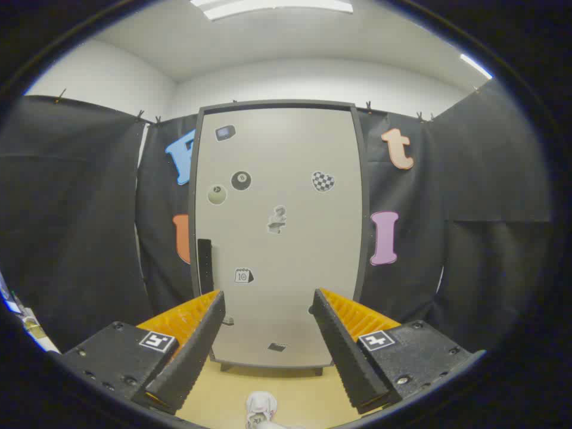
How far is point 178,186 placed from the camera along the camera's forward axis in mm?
991

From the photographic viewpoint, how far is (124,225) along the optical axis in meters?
0.88

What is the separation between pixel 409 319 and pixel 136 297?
5.819 feet

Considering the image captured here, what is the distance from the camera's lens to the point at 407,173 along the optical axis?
935 mm

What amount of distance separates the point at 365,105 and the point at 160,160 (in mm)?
1368

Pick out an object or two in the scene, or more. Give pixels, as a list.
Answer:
- little calendar [243,275]
- dark vertical handle [205,265]
- eight-ball [241,180]
- checkered heart [322,182]

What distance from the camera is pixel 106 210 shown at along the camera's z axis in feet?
2.48

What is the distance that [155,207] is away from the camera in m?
0.98

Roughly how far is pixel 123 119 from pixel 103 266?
1.07 metres

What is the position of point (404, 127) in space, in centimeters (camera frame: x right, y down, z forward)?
(75.4, -61.8, 93.6)

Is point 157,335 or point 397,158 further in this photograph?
point 397,158

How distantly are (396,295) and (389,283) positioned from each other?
0.12 metres

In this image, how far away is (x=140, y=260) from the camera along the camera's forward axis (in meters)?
0.96

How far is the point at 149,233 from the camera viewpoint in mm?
967

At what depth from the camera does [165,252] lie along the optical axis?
970mm

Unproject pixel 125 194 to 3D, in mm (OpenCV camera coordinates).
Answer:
(-964, -155, 887)

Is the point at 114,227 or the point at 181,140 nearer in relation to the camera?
the point at 114,227

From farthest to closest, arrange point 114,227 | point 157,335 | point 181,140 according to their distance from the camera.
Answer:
point 181,140 > point 114,227 > point 157,335
